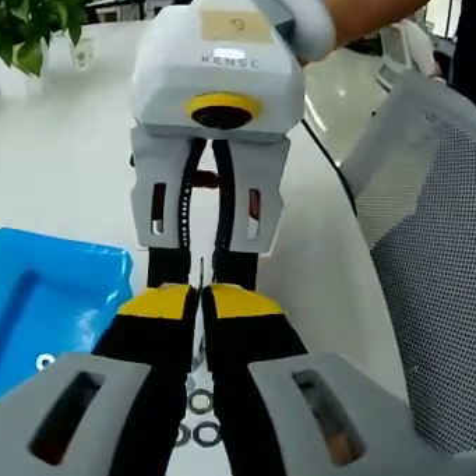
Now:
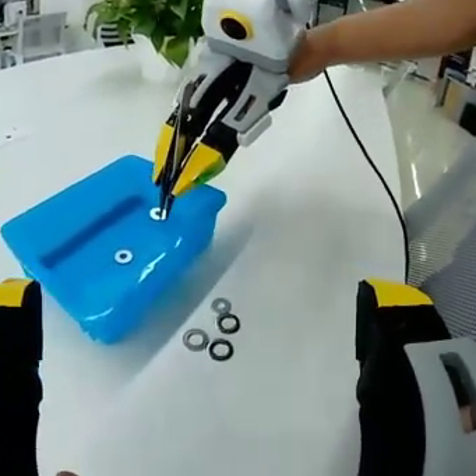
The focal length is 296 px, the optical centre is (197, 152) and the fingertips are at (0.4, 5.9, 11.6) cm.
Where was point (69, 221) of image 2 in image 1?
out of view
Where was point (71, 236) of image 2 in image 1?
out of view
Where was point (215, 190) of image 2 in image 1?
[114, 250]
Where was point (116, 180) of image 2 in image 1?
[1, 261]
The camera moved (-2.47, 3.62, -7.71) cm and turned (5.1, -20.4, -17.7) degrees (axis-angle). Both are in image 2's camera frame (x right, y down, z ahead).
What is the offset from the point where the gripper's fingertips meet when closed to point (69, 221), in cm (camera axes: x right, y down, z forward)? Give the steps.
In image 1: out of view, so can't triangulate
Depth ≈ 25.5 cm
Right of the camera ≈ -12.1 cm
Down from the camera ≈ 6.5 cm
From the fingertips = (right, down, depth) - fingertips = (-12.1, 6.5, 25.5) - (0.4, 5.9, 11.6) = (-12.5, 0.6, 13.9) cm
Is that point where the fingertips would close? no
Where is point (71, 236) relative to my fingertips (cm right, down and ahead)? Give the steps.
In image 1: out of view, so can't triangulate
Depth ≈ 25.7 cm
Right of the camera ≈ -12.0 cm
Down from the camera ≈ 8.1 cm
From the fingertips = (right, down, depth) - fingertips = (-12.0, 8.1, 25.7) - (0.4, 5.9, 11.6) = (-12.4, 2.2, 14.1) cm
Is that point where the fingertips would close? no
